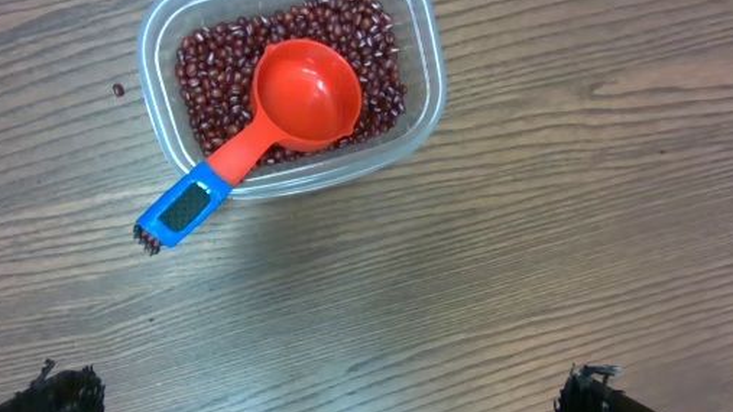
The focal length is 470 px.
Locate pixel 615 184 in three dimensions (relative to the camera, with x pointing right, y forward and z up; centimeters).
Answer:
(19.2, 37.9, 1.7)

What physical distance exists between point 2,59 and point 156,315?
193 millimetres

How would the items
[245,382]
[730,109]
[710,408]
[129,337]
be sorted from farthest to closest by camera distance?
[710,408], [730,109], [245,382], [129,337]

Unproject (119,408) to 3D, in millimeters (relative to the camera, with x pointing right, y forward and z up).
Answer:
(-179, 321, -147)

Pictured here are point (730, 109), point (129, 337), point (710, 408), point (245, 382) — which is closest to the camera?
point (129, 337)

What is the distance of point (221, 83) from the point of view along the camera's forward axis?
0.278 metres

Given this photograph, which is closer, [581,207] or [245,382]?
[245,382]

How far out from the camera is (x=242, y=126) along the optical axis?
0.924 ft

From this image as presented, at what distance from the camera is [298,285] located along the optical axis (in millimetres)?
337

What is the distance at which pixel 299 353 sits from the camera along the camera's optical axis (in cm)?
34.3

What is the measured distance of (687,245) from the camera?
0.399 metres

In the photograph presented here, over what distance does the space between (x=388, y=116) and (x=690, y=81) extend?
252 mm

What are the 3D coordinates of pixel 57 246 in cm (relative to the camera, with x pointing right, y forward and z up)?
(-20.9, 30.1, -2.7)

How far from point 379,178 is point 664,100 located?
23.1 centimetres

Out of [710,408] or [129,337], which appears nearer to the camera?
[129,337]

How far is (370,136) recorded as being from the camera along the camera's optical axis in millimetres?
299

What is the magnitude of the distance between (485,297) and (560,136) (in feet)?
0.439

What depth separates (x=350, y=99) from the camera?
282 mm

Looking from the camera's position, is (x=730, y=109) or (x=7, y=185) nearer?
(x=7, y=185)

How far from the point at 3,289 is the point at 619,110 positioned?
18.18 inches

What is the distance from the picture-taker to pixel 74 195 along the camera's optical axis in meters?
0.300

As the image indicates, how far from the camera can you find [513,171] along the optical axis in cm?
36.0

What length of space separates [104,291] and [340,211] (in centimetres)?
17.4
